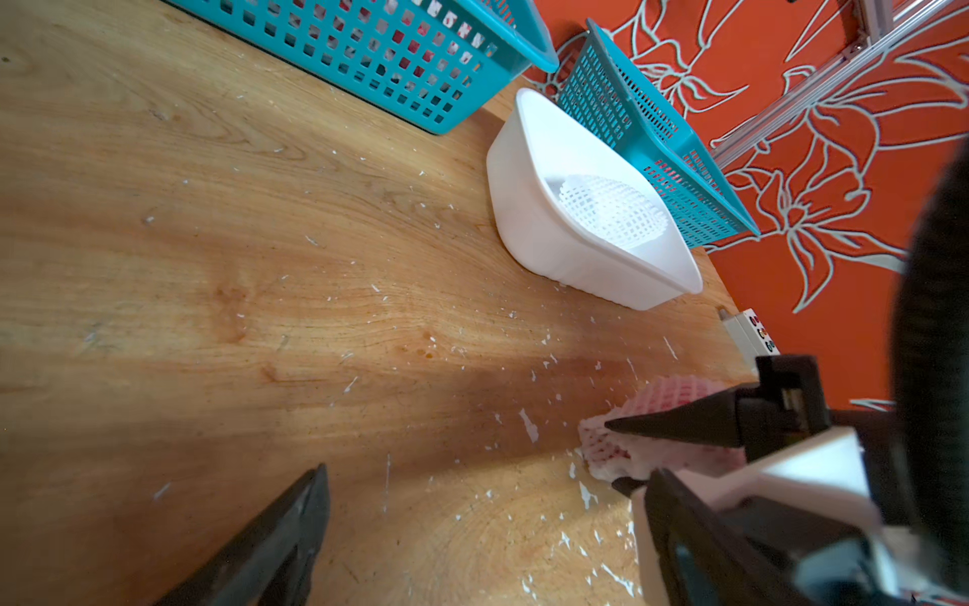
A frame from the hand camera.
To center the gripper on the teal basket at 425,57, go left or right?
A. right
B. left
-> B
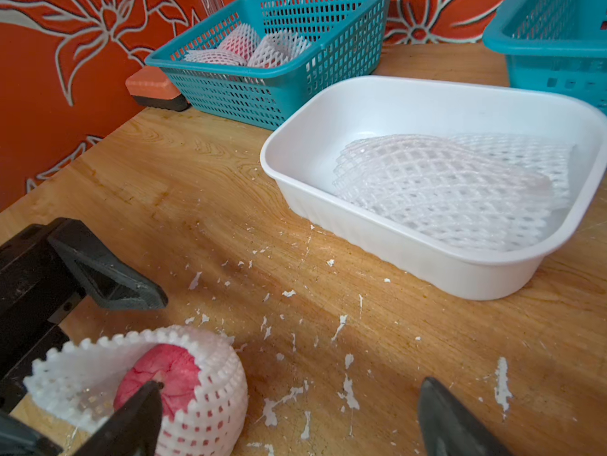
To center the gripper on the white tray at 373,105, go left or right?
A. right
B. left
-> A
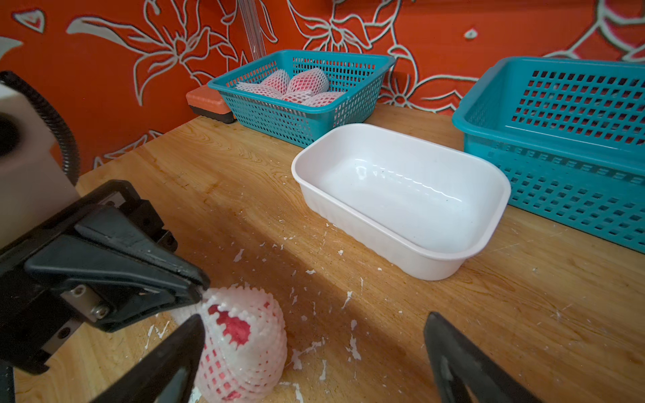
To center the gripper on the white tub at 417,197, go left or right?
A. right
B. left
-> A
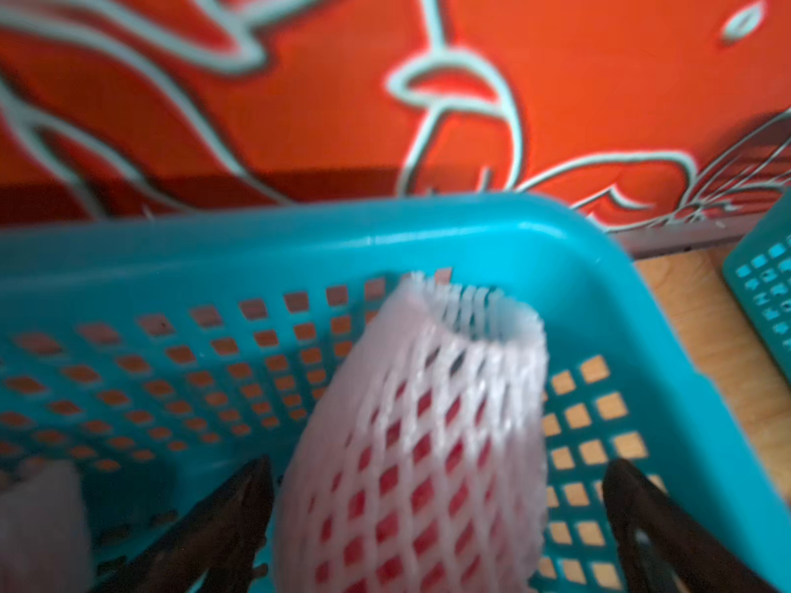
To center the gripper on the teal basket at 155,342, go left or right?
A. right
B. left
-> B
